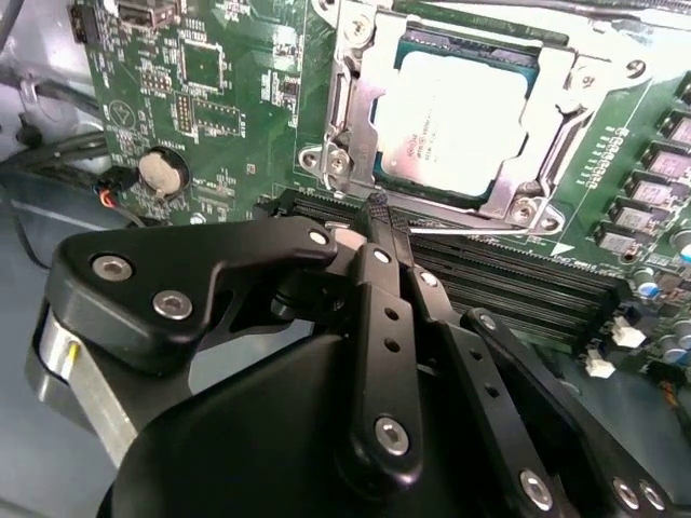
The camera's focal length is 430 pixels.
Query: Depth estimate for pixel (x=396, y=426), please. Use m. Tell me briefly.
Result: The distance from the camera to pixel (x=396, y=426) is 0.065 metres.
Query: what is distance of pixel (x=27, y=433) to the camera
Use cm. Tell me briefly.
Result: Pixel (x=27, y=433) is at a depth of 13.9 centimetres.
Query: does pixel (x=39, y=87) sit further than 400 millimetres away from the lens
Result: No.
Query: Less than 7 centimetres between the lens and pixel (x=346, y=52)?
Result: No.
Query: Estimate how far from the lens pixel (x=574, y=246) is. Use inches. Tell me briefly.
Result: The camera is separated from pixel (x=574, y=246) by 6.4 inches.
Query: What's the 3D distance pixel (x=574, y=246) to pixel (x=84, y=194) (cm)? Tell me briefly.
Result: The distance of pixel (x=574, y=246) from pixel (x=84, y=194) is about 24.3 centimetres.
